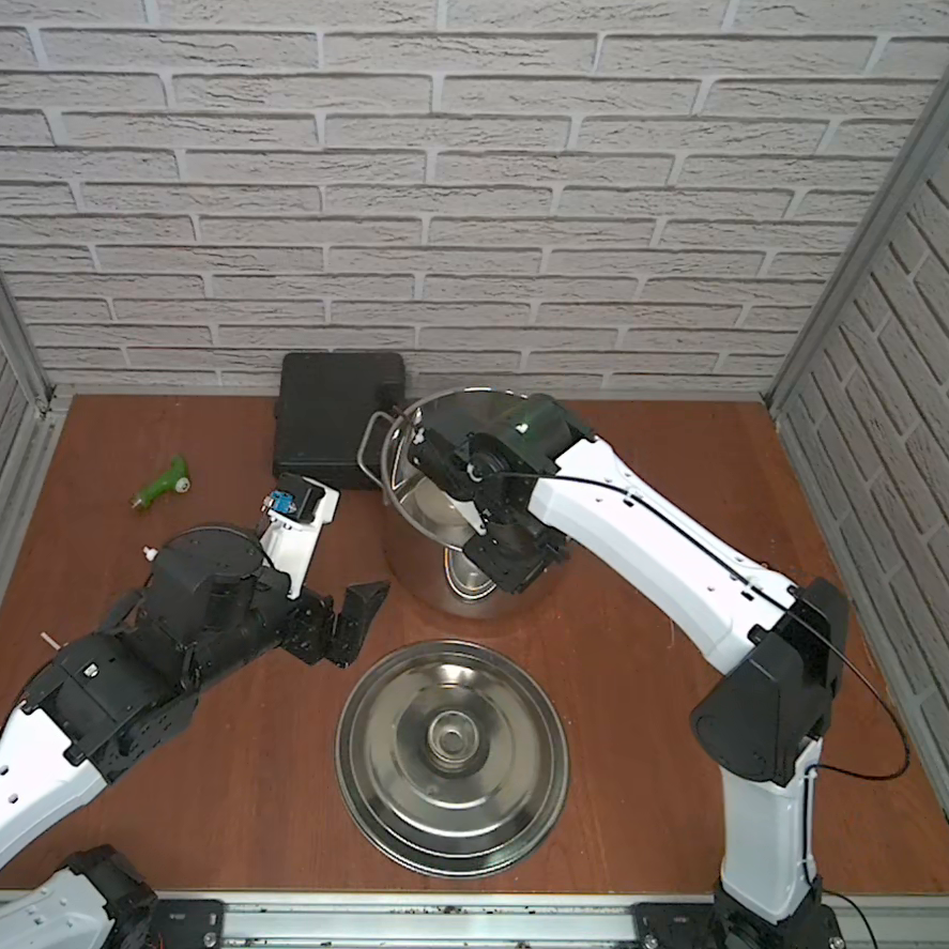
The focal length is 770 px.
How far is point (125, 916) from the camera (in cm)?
63.9
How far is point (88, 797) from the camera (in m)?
0.483
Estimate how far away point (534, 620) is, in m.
0.986
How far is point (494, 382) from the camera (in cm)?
124.6
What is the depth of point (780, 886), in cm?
61.7
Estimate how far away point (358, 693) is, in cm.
91.9
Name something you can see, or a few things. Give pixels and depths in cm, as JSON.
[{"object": "stainless steel pot lid", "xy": [454, 754], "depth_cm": 85.8}, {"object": "black plastic tool case", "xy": [325, 399], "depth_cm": 116.0}, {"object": "green plastic tap fitting", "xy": [174, 477], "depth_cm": 109.3}]
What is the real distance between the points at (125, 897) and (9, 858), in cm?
23.2
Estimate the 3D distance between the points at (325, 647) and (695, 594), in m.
0.279
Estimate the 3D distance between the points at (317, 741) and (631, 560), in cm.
48.6
